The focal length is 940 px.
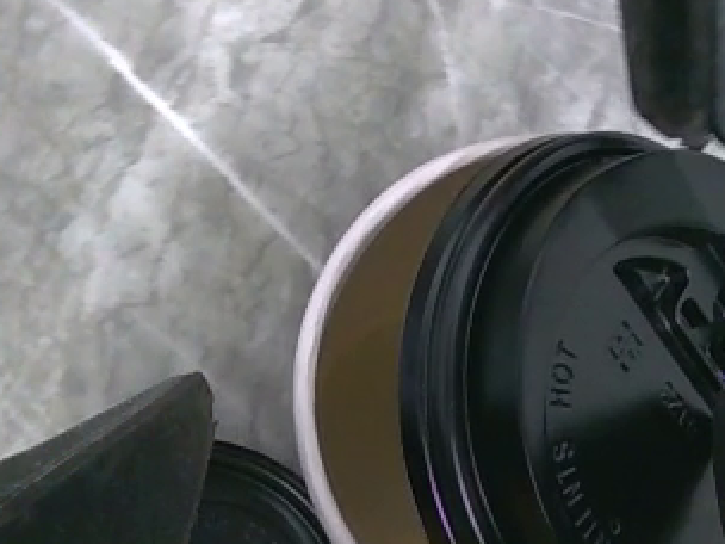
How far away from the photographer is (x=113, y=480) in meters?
0.119

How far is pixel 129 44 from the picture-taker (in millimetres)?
263

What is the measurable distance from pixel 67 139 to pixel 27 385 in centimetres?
6.4

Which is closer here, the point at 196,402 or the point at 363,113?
the point at 196,402

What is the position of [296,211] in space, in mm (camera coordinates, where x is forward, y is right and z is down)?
(261, -17, -17)

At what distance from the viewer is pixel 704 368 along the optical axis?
14.9cm

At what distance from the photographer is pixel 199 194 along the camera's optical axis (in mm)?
258

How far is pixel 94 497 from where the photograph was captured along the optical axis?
114mm

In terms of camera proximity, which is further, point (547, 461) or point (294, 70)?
point (294, 70)

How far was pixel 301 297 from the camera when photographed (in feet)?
0.842

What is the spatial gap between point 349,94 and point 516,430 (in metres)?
0.160

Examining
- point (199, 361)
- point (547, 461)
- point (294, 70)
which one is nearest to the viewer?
point (547, 461)

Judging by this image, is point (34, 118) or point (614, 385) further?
point (34, 118)

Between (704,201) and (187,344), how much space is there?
14.4 centimetres

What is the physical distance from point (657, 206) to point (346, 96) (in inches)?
5.45

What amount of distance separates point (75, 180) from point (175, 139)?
0.027 meters

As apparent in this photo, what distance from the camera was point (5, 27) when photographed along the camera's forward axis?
25.8 cm

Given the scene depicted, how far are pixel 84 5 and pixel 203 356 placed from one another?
10.0 cm

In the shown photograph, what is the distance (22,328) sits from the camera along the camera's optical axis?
244 millimetres

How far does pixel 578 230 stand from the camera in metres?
0.140

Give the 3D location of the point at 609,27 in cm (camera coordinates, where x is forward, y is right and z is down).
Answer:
(29.0, 7.8, -7.8)

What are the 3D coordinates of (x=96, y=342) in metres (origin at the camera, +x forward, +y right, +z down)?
(0.246, -0.066, 0.018)

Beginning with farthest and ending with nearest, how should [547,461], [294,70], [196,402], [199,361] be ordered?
[294,70] → [199,361] → [196,402] → [547,461]
